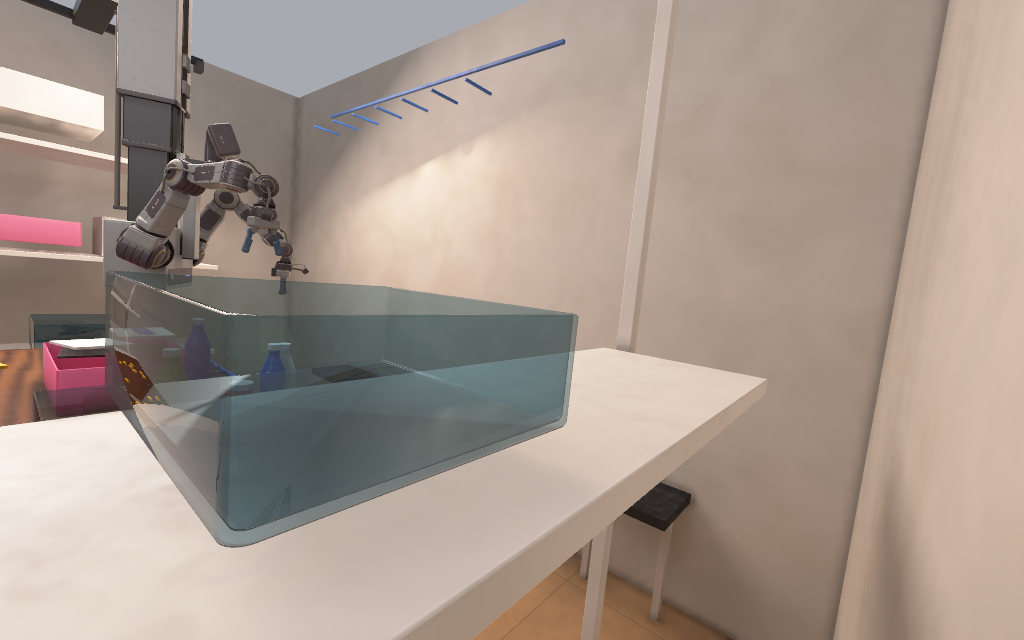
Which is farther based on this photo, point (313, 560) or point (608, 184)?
point (608, 184)

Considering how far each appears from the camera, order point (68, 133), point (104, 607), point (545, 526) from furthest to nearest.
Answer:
point (68, 133)
point (545, 526)
point (104, 607)

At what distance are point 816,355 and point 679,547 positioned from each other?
3.049 feet

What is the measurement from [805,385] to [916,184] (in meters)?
0.684

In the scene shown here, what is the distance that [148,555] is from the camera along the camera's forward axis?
0.196 m

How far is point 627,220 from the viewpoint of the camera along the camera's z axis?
1870 millimetres

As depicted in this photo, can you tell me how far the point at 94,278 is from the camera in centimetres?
296.7

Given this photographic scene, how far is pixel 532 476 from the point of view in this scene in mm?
313

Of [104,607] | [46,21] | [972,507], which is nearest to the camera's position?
[104,607]

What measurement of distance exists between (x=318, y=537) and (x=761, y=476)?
5.689ft

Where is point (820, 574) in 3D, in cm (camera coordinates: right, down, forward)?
(104.6, 86.3, 144.7)

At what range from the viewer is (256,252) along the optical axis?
12.225ft

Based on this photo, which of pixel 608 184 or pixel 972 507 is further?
pixel 608 184

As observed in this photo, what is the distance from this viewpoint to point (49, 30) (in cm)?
266.2

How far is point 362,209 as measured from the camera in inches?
125.68

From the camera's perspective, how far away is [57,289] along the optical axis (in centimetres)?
283.8

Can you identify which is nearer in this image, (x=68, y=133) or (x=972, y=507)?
(x=972, y=507)

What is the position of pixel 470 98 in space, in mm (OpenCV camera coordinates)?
(-240, -1281, 2468)

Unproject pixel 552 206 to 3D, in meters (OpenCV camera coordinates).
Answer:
(0.201, -0.563, 2.117)

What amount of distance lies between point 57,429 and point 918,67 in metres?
2.014

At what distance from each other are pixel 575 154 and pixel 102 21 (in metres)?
2.566

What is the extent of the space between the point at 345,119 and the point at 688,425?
3635mm

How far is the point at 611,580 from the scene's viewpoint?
1.882m
